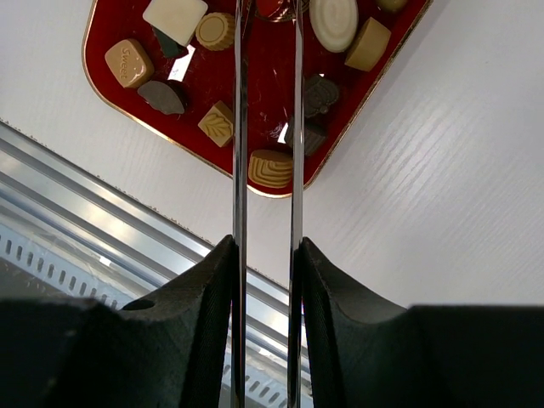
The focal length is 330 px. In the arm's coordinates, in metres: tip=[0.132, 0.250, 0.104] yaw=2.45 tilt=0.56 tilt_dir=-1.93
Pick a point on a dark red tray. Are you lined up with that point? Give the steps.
Dark red tray: at (116, 20)
Spot straight below the gripper: (290, 194)
Gap right in the picture ≈ -0.115 m
Gap up in the picture ≈ 0.105 m
Picture right, in the arm's axes = (cos(yaw), sin(yaw)) = (cos(2.45), sin(2.45)) = (-0.770, 0.638)
Picture up, in the arm's axes = (-sin(yaw), cos(yaw)) = (-0.638, -0.770)
Move = gap right × picture right + gap up × picture up = -0.115 × (-0.770, 0.638) + 0.105 × (-0.638, -0.770) = (0.022, -0.154) m
New position = tip + move = (0.132, 0.250) + (0.022, -0.154) = (0.154, 0.096) m
Distance to move = √(0.022² + (-0.154)²) = 0.156 m
Lined up (within 0.02 m)? 0.156 ≥ 0.02, so no
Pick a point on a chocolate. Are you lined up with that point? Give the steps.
Chocolate: at (161, 97)
Spot straight below the gripper: (290, 194)
Gap right in the picture ≈ -0.086 m
Gap up in the picture ≈ 0.059 m
Picture right, in the arm's axes = (cos(yaw), sin(yaw)) = (cos(2.45), sin(2.45)) = (-0.770, 0.638)
Picture up, in the arm's axes = (-sin(yaw), cos(yaw)) = (-0.638, -0.770)
Move = gap right × picture right + gap up × picture up = -0.086 × (-0.770, 0.638) + 0.059 × (-0.638, -0.770) = (0.029, -0.100) m
New position = tip + move = (0.132, 0.250) + (0.029, -0.100) = (0.161, 0.150) m
Distance to move = √(0.029² + (-0.100)²) = 0.104 m
Lined up (within 0.02 m)? 0.104 ≥ 0.02, so no
